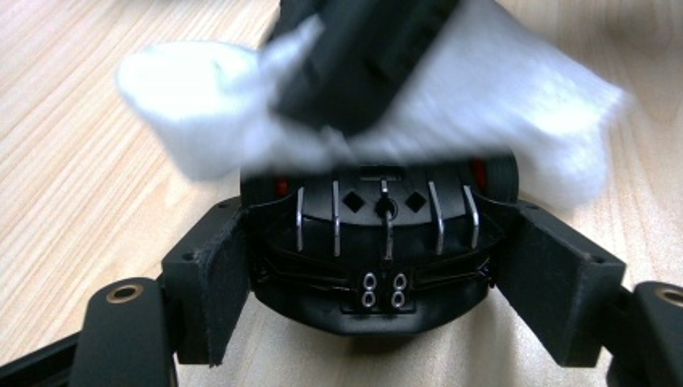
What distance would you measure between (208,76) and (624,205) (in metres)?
0.133

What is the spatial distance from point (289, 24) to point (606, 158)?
122 millimetres

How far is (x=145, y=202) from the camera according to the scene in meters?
0.150

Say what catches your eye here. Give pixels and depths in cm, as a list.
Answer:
- wipe (522, 105): 8.2 cm

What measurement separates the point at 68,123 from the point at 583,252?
0.758 feet

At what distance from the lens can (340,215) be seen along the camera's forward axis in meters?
0.071

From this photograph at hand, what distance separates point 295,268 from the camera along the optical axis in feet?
0.250

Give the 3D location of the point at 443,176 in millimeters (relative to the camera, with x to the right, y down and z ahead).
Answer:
(22, -4, 76)

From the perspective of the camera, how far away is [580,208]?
4.65 inches

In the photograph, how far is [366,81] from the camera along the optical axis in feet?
0.217

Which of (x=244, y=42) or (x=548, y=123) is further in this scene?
(x=244, y=42)

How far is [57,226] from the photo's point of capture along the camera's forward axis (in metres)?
0.151

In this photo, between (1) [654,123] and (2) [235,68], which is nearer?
(2) [235,68]

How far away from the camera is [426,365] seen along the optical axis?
0.102 meters

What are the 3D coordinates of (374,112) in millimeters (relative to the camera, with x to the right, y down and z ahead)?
(7, -16, 71)

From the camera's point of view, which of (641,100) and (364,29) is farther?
(641,100)

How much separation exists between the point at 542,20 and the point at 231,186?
0.541ft

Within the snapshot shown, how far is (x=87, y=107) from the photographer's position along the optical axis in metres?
0.190
